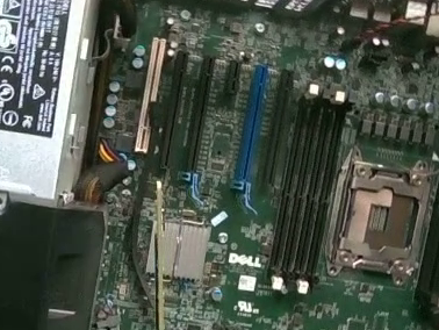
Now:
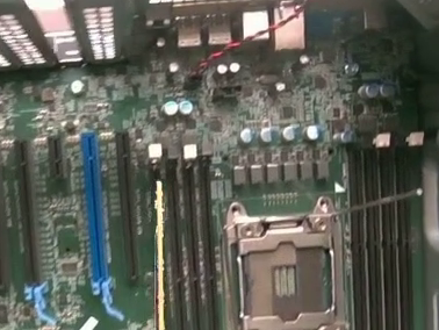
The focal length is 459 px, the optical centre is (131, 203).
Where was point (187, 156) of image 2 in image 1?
[337, 99]
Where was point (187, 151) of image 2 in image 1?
[339, 96]
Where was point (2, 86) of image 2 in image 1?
[202, 12]
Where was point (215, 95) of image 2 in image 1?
[362, 61]
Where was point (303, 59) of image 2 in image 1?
[437, 50]
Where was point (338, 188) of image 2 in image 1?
[435, 157]
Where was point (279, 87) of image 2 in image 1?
[414, 66]
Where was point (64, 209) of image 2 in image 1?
[225, 120]
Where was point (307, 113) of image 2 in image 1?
[426, 93]
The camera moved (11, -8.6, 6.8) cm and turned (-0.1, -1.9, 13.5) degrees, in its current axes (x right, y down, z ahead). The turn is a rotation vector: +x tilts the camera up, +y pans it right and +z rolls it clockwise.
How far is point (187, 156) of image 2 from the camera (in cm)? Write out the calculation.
Same point in image 1: (337, 99)
Lens distortion: small
Without the rotation = (337, 99) rotated by (0.1, 1.9, -13.5) degrees = (325, 49)
Shift in x = 325 - 187 = 138 px
Pixels from centre = 325 - 131 = 194 px
Depth = (focal length × move right - pixels from centre × move ahead) / shift = (459 × 11 - 194 × 6.8) / 138 = (5049 - 1319.2) / 138 = 3729.8 / 138 = 27.0 cm
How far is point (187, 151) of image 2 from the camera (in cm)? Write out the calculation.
Same point in image 1: (339, 96)
Lens distortion: small
Without the rotation = (339, 96) rotated by (0.1, 1.9, -13.5) degrees = (326, 45)
Shift in x = 326 - 187 = 139 px
Pixels from centre = 326 - 131 = 195 px
Depth = (focal length × move right - pixels from centre × move ahead) / shift = (459 × 11 - 195 × 6.8) / 139 = (5049 - 1326) / 139 = 3723 / 139 = 26.8 cm
